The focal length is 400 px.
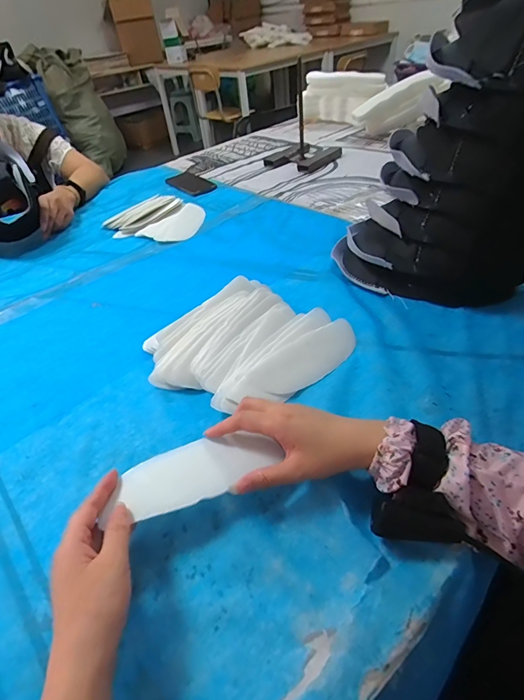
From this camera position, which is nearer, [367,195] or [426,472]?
[426,472]

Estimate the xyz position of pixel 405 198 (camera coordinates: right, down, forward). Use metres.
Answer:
(0.199, -0.210, 0.550)

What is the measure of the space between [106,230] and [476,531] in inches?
34.26

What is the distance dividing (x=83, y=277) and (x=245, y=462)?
537mm

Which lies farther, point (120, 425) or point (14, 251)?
point (14, 251)

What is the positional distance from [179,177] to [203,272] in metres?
0.484

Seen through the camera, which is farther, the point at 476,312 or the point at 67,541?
the point at 476,312

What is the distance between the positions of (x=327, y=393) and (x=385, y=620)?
22.9cm

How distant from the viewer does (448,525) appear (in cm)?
33.1

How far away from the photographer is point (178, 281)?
69.5 centimetres

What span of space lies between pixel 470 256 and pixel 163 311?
0.454 m

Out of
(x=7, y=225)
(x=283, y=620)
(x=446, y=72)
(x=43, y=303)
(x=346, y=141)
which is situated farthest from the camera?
(x=346, y=141)

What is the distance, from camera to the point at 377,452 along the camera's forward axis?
346 mm

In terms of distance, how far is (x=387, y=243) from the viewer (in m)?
0.590

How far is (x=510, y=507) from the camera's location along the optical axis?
0.314 metres

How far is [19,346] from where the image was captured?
1.964ft

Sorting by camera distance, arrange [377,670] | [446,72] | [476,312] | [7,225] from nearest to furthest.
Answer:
[377,670]
[446,72]
[476,312]
[7,225]

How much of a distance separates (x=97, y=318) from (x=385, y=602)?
0.553 metres

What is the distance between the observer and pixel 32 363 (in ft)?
1.861

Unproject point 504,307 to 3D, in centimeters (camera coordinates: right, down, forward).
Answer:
(33.1, -5.8, 53.9)

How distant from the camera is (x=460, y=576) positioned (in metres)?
0.329

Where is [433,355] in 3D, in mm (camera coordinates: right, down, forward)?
(218, 6, 503)

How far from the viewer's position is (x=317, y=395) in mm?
471
